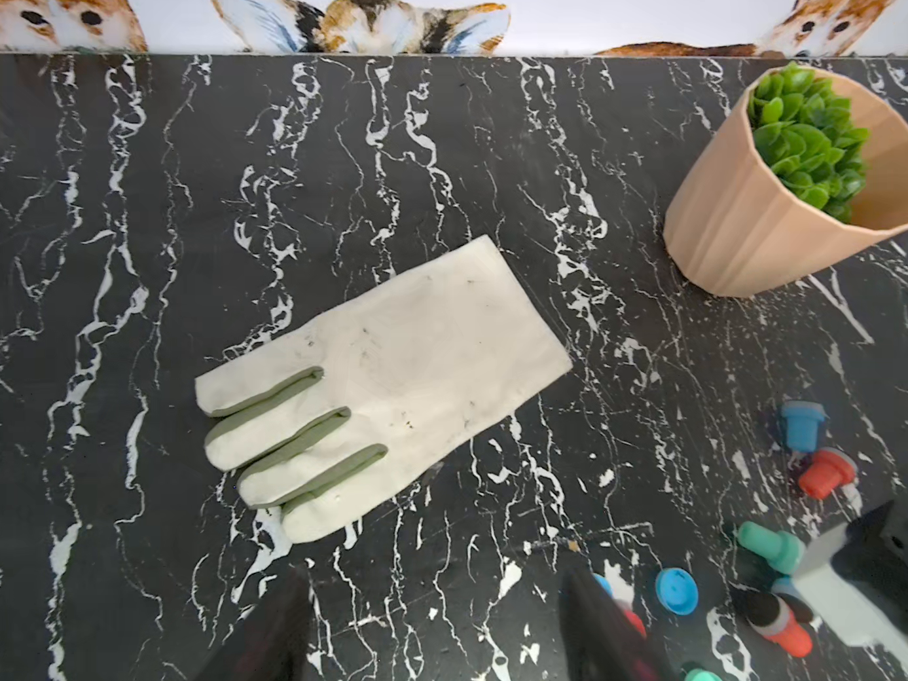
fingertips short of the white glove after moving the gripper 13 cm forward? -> yes
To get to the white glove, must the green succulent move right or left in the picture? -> left
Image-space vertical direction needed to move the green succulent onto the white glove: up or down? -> down
